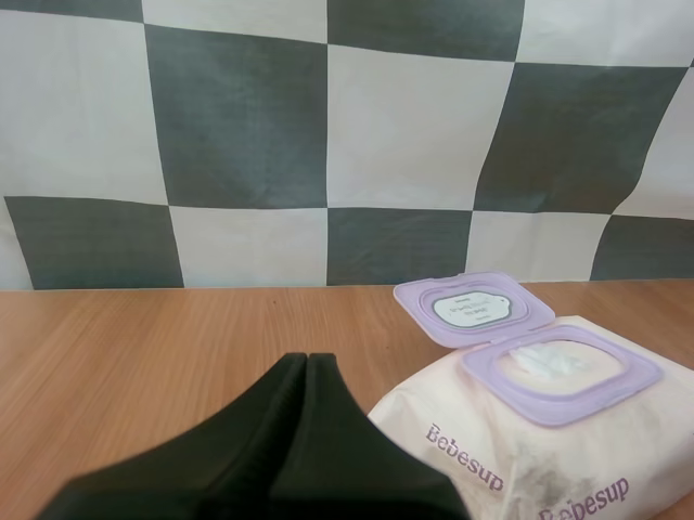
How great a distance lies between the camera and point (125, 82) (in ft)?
1.173

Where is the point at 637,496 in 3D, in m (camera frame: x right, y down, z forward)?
(0.130, 0.110, 0.192)

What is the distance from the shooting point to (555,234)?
46.5 cm

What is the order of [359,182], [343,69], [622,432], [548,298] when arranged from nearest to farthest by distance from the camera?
[622,432] < [343,69] < [359,182] < [548,298]

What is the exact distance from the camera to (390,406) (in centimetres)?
23.5

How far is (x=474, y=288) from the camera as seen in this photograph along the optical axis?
0.320 metres

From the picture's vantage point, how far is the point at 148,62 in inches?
13.91

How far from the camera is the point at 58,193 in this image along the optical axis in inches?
15.77

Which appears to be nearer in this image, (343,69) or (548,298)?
(343,69)

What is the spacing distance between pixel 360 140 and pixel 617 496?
1.078 feet

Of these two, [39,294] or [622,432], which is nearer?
[622,432]

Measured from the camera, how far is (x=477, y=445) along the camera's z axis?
202mm

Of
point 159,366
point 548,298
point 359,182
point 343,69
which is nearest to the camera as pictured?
point 159,366

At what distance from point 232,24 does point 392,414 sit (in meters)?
0.332

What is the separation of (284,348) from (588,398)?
0.775ft

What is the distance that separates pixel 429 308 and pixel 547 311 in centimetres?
9.0

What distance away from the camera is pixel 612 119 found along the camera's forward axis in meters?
0.381

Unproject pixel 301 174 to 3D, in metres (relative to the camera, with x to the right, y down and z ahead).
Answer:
(-0.052, -0.083, 0.417)

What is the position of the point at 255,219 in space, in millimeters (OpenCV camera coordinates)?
(-100, -40, 424)

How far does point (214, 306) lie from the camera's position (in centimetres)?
42.0

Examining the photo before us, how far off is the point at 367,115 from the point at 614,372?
283mm

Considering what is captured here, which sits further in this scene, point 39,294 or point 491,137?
point 39,294

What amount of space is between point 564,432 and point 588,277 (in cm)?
35.4
